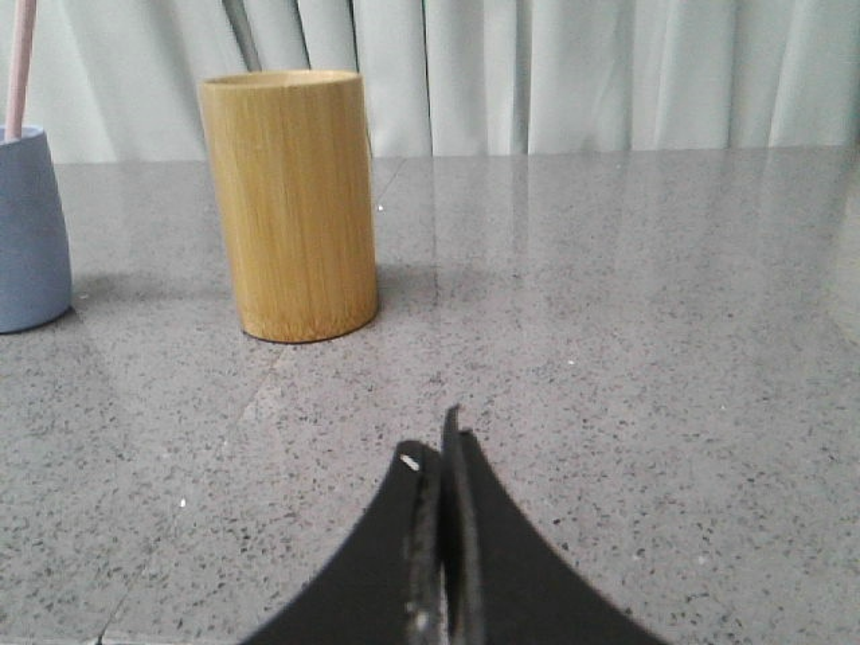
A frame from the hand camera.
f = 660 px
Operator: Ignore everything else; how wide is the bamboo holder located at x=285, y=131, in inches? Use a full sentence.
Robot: In reality, the bamboo holder located at x=285, y=131 is 3.0 in wide.
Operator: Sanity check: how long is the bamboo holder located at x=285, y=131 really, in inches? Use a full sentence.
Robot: The longest side of the bamboo holder located at x=285, y=131 is approximately 5.9 in.
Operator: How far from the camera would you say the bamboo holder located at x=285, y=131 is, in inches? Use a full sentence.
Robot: The estimated depth of the bamboo holder located at x=285, y=131 from the camera is 12.2 in.
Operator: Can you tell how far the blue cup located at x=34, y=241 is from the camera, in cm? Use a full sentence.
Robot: The blue cup located at x=34, y=241 appears at a camera distance of 37.2 cm.
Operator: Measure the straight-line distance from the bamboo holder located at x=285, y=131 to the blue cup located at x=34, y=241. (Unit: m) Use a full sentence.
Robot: As the crow flies, the bamboo holder located at x=285, y=131 to the blue cup located at x=34, y=241 is 0.171 m.
